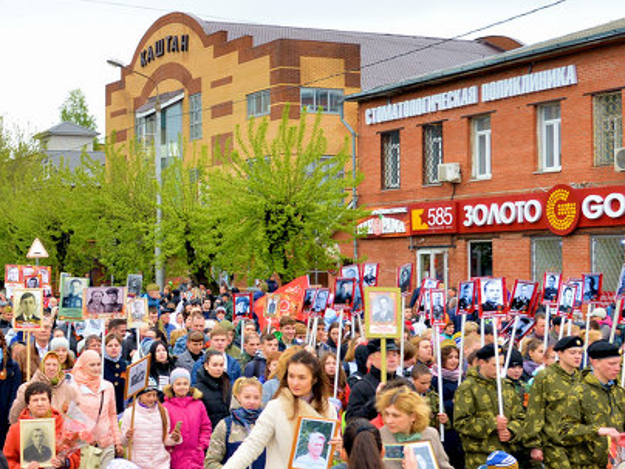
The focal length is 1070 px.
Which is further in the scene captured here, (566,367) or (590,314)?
(590,314)

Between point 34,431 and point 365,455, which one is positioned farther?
point 34,431

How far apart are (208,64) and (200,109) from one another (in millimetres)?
2114

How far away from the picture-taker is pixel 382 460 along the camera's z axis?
14.9 feet

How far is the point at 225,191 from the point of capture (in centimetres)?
2852

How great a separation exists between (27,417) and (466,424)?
4.09 m

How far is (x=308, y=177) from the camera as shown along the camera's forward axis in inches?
1083

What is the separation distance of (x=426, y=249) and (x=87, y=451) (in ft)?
91.6

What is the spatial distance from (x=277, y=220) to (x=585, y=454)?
58.6 feet

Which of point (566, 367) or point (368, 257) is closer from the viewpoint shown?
point (566, 367)

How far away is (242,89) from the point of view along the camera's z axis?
47.4 m

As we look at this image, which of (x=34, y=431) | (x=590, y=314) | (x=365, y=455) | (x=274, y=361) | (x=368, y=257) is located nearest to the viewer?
(x=365, y=455)

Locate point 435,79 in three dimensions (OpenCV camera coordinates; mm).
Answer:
(3656, -4776, 35365)

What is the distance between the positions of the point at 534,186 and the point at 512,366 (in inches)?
661

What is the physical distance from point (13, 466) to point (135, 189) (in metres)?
27.5

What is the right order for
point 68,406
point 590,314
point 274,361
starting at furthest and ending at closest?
point 590,314, point 274,361, point 68,406

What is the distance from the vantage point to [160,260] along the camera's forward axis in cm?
3203

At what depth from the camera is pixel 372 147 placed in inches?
1497

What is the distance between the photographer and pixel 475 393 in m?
9.68

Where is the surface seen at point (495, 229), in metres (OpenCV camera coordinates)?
(5.12, -0.07, 32.64)

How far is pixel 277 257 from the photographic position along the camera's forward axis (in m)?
27.0

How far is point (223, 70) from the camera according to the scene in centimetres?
4868

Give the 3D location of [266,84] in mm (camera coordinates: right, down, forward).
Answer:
(-2022, -6238, 45768)
